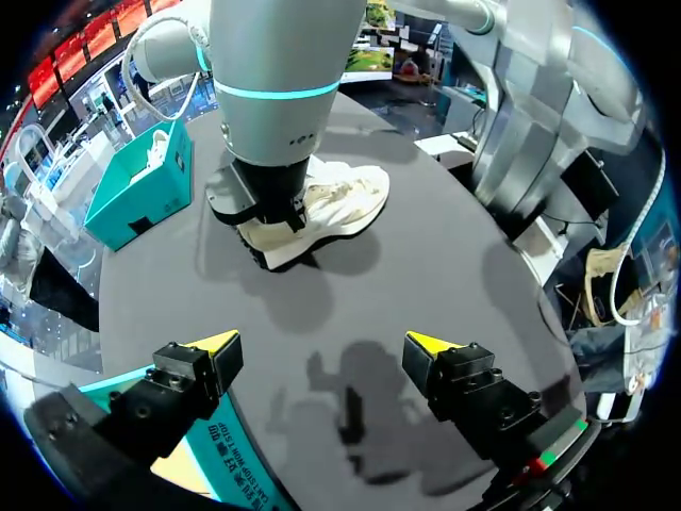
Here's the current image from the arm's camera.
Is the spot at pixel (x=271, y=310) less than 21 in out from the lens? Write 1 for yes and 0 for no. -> 1
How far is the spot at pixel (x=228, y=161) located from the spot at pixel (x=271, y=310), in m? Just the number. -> 0.446
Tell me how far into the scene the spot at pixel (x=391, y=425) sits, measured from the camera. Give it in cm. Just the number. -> 24.7
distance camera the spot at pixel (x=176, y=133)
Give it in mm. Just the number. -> 457
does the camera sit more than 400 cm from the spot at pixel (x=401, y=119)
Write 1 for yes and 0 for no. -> 0
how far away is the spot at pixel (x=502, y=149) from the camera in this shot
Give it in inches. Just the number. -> 19.8
